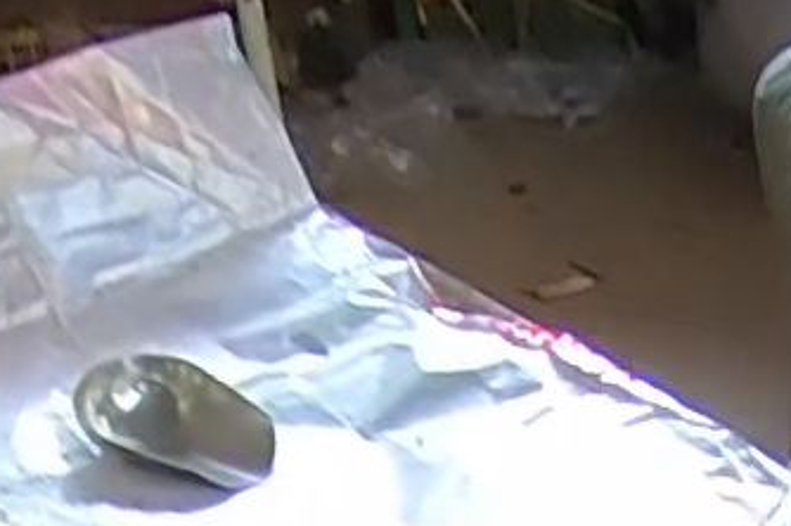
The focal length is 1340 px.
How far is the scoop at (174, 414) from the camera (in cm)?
108.9
